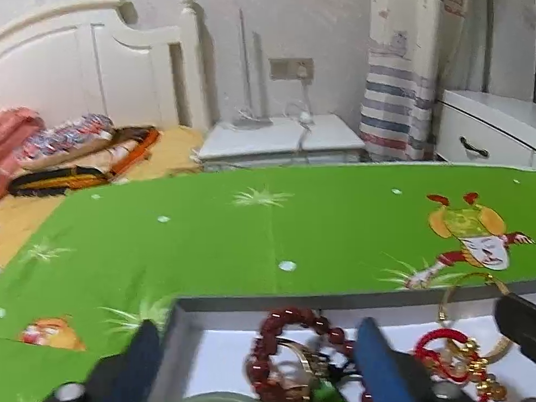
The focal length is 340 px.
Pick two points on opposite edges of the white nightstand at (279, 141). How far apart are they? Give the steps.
True size ≈ 52.0 cm
Opposite edges: (203, 146), (358, 137)
Size in the image = √((358 − 203)² + (146 − 137)²) = 155 px
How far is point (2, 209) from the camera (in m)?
0.887
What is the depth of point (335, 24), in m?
1.115
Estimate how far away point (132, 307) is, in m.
0.250
